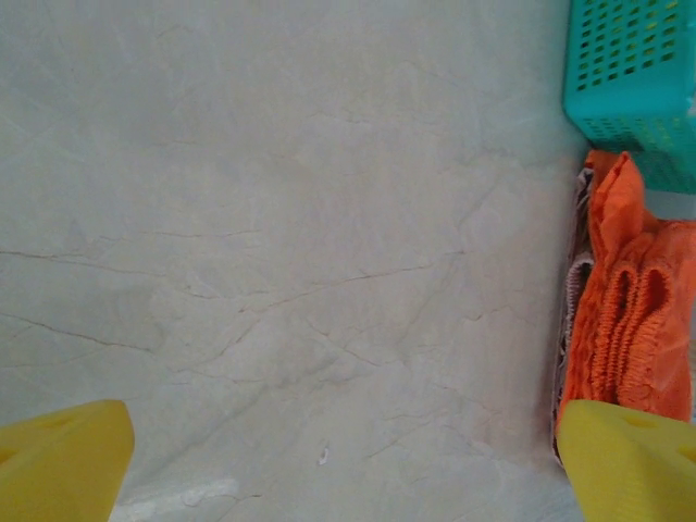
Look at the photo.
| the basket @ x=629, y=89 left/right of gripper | right |
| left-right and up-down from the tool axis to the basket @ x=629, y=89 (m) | 0.240 to the right, 0.047 up |
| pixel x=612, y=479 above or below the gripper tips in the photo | below |
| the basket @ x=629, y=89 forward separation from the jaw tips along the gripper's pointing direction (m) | 0.312 |
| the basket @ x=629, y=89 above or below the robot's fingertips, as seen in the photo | above |
